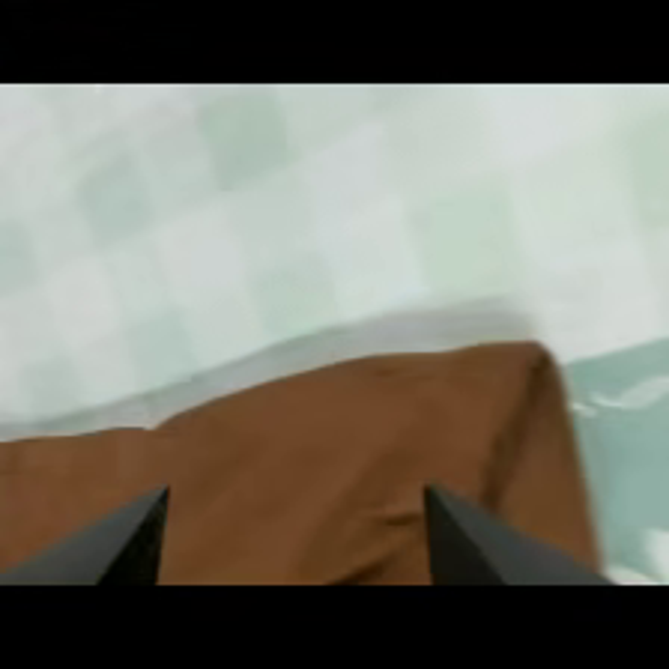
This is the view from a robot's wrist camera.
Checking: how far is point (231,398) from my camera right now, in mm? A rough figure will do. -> Roughly 334 mm.
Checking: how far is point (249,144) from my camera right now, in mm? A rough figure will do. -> Roughly 315 mm.
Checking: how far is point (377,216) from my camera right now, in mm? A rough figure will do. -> Roughly 297 mm.
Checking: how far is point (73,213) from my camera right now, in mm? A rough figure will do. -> Roughly 363 mm.
